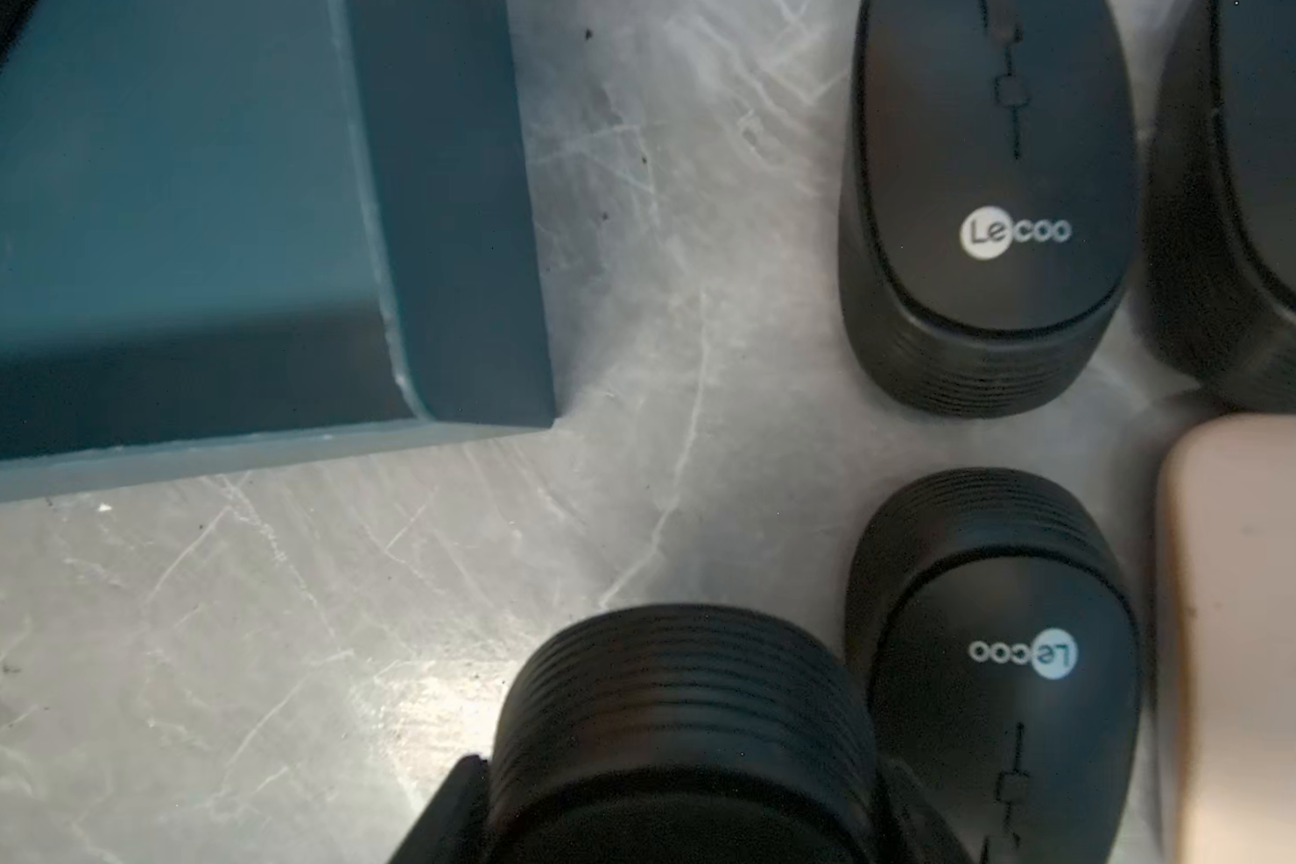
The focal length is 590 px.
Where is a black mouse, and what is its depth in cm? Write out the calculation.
Position in the image: (989, 193)
Opposite edges: (842, 183), (1136, 183)
Span in pixels = 1136 - 842 = 294 px
Actual span ≈ 5.7 cm
Depth = focal length * actual span / span in pixels = 590 * 5.7 / 294 = 11.4 cm
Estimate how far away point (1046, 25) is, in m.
0.121
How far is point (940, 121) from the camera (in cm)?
11.8
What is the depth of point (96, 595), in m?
0.154
